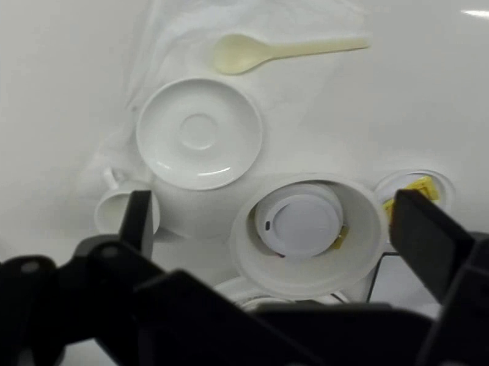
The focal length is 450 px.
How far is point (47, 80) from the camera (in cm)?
41.7
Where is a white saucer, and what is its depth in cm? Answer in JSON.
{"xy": [199, 130], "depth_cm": 43.5}
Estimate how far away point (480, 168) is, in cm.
46.0
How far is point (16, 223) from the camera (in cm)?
49.1
